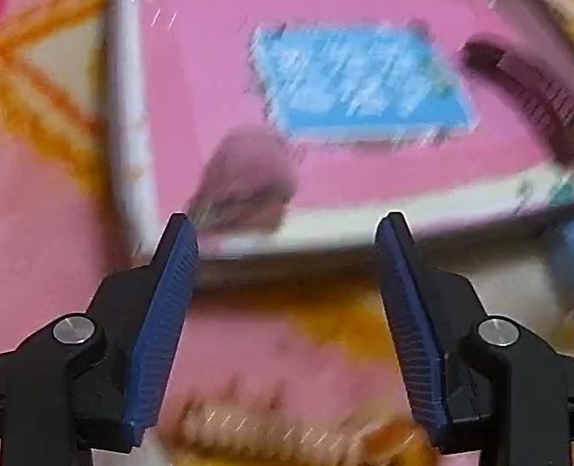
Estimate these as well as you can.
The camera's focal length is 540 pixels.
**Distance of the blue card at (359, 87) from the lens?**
29.4 cm

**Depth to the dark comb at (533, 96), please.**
30.9 cm

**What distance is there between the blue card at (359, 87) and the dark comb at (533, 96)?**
11.8 cm

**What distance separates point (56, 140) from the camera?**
23.9 cm

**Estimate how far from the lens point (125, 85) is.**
25.9 cm

